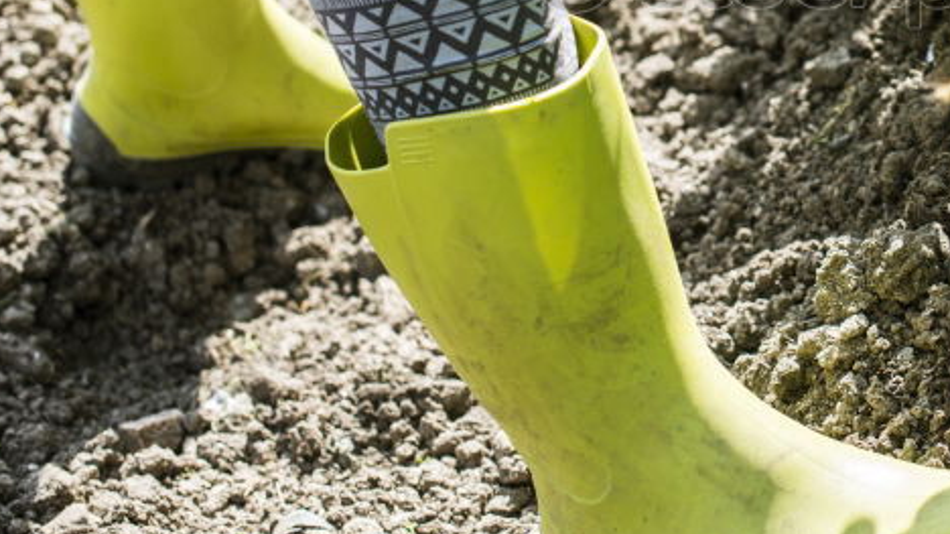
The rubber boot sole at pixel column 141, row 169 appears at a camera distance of 2.10 meters.
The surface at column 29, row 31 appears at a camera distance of 2.24 meters.
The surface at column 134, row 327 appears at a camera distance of 2.06 meters.
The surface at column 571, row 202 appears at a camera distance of 1.66 meters.
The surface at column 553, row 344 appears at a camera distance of 1.68 meters.
